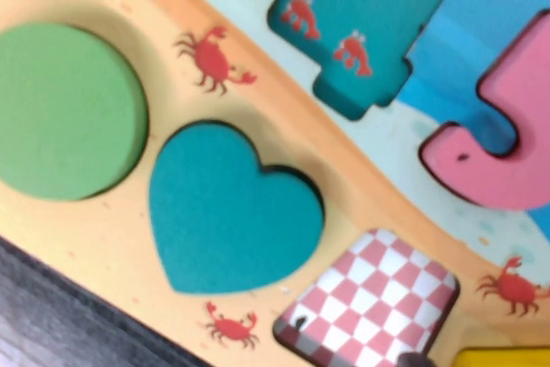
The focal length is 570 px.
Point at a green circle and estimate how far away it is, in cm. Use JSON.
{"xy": [59, 109], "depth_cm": 11.4}
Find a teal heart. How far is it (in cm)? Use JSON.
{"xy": [227, 224], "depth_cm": 11.7}
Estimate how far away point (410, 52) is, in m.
0.111
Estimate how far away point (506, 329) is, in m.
0.125
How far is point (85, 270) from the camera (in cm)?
12.6
